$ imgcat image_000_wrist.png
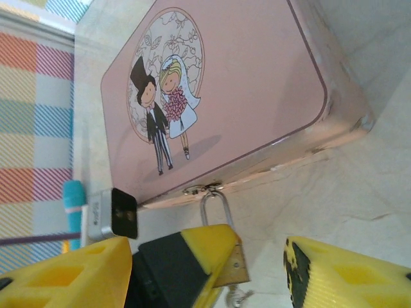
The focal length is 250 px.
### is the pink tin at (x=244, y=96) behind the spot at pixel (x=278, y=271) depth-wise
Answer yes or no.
No

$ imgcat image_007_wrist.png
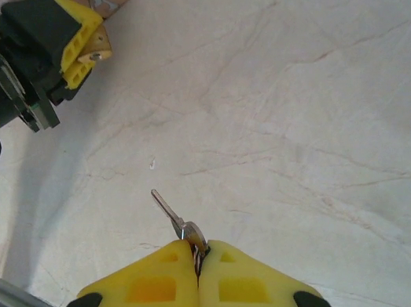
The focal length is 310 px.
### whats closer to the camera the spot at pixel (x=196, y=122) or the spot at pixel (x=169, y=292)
The spot at pixel (x=169, y=292)

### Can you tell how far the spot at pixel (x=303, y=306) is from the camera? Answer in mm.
About 60 millimeters

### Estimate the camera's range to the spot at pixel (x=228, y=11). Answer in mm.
About 236 millimeters

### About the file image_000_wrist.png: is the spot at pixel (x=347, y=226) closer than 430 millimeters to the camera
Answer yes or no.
Yes

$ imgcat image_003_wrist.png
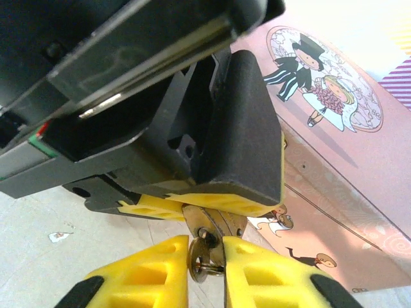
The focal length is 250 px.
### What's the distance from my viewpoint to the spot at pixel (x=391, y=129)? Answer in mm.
About 198 millimeters

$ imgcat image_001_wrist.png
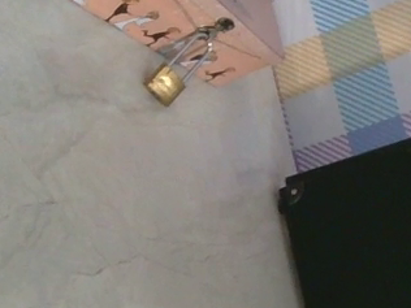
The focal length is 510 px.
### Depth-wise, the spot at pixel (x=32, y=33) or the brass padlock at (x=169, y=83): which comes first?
The spot at pixel (x=32, y=33)

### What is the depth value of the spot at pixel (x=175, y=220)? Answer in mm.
About 433 millimeters

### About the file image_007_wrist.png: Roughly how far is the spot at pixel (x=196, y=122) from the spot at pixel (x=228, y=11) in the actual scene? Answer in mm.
About 90 millimeters

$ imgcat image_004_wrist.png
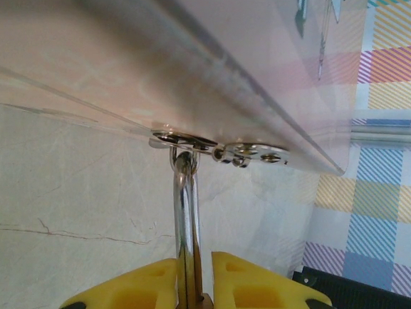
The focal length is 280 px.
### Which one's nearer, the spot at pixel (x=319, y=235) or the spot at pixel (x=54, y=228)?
The spot at pixel (x=54, y=228)

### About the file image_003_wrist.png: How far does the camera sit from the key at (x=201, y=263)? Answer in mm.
About 89 millimeters

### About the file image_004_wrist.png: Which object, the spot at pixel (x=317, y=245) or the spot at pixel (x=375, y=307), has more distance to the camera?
The spot at pixel (x=317, y=245)

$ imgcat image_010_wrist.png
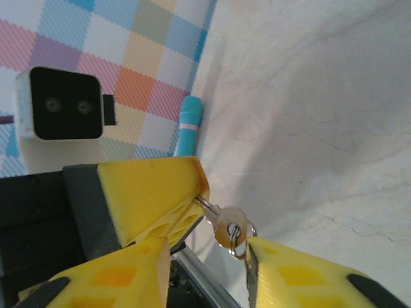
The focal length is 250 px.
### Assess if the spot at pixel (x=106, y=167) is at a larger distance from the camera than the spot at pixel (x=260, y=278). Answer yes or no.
Yes

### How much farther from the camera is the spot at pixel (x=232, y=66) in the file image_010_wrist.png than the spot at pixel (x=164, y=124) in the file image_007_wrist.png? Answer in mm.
210 millimeters

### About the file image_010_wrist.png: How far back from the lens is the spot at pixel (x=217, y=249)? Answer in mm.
About 390 millimeters

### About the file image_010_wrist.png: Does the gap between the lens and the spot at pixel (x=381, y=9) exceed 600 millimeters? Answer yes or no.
No

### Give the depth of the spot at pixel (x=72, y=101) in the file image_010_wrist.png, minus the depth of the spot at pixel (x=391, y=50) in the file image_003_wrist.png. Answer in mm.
-292 millimeters

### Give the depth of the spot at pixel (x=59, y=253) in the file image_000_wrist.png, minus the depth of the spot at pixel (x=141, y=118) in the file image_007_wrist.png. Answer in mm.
389 millimeters

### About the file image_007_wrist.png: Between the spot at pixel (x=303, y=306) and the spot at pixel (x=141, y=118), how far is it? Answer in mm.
About 243 millimeters

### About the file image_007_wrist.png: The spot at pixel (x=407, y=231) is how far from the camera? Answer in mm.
About 169 millimeters

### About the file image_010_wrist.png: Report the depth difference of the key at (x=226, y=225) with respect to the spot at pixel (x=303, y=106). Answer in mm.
About -214 millimeters

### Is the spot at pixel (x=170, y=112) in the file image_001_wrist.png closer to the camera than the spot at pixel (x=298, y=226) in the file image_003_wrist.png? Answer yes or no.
No

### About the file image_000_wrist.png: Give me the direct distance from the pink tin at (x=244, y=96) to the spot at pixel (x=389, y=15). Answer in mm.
About 122 millimeters

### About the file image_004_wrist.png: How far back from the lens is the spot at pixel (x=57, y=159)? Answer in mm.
About 100 millimeters

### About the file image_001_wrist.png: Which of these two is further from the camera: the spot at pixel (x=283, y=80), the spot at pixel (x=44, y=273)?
The spot at pixel (x=283, y=80)

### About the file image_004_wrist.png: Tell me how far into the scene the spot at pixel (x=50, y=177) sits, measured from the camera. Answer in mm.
About 99 millimeters

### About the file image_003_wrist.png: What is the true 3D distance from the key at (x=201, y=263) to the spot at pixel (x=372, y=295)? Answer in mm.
About 202 millimeters

